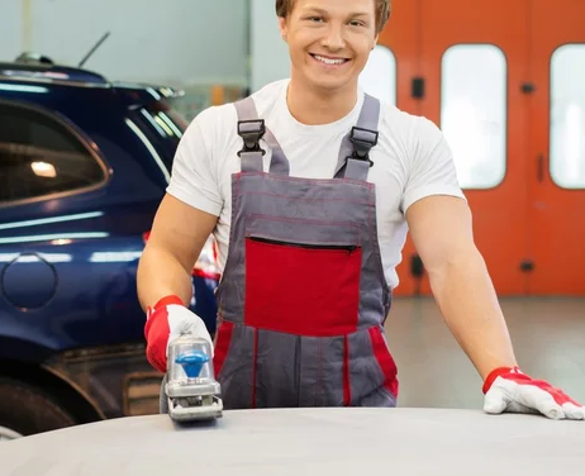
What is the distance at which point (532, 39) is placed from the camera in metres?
8.74

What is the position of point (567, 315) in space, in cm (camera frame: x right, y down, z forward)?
(204, 58, 778)

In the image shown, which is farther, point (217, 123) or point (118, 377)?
point (118, 377)

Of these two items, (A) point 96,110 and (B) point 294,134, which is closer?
(B) point 294,134

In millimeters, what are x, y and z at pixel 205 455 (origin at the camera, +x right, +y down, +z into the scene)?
(-98, 245, 1195)

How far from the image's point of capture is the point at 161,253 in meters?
2.00

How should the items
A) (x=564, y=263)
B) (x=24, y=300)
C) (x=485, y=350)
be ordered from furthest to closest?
(x=564, y=263), (x=24, y=300), (x=485, y=350)

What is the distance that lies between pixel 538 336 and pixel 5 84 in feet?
15.4

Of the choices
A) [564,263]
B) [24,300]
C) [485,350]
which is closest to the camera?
[485,350]

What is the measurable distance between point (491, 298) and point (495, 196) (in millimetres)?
7112

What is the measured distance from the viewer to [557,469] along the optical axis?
43.7 inches

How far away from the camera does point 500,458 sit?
1.17 meters

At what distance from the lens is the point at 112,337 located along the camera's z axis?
2.96 m

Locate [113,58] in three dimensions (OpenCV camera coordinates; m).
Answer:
(-1.61, -1.61, 9.49)

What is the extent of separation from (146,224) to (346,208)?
1172 millimetres

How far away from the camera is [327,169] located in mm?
2003

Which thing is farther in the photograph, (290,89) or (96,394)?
(96,394)

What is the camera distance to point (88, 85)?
3.11m

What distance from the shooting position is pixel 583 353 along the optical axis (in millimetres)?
6355

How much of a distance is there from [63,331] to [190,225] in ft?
3.44

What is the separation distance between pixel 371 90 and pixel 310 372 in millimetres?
7032

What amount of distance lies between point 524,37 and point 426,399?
451 cm

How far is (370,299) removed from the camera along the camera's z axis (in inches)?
79.3
